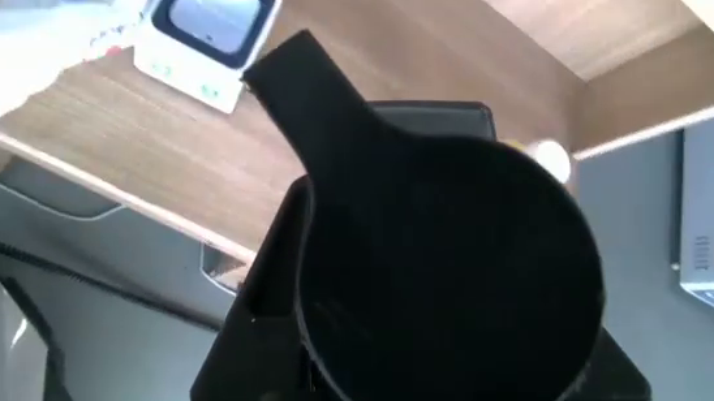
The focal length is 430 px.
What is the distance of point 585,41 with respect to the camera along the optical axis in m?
0.64

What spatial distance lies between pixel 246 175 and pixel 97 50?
0.17 meters

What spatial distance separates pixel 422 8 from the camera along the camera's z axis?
1.947 feet

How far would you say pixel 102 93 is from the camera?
0.39 metres

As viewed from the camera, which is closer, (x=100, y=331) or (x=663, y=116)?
(x=663, y=116)

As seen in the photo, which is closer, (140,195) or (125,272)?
(140,195)

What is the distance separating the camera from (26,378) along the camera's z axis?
70.6 centimetres

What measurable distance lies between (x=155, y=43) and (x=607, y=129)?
59.0 centimetres

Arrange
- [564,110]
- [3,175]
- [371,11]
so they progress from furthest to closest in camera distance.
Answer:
[3,175], [564,110], [371,11]

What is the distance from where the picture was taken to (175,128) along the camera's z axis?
412 millimetres

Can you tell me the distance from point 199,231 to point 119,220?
74.0 centimetres

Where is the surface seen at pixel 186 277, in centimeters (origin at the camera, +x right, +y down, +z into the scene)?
(-42.7, 19.4, 105.6)

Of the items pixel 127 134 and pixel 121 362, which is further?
pixel 121 362

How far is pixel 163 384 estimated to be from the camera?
38.48 inches

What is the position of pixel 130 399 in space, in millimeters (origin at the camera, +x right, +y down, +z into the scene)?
(-513, 451, 942)

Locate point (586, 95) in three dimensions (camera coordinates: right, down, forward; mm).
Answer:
(357, -163, 667)

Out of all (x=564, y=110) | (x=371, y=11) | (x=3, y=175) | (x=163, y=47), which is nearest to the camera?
(x=163, y=47)

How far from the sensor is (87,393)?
35.80 inches

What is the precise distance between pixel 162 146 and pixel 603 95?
0.61 metres

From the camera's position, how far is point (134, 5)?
35.8 centimetres

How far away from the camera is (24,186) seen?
3.088 ft

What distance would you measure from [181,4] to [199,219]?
0.20m

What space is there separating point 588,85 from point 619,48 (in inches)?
2.60
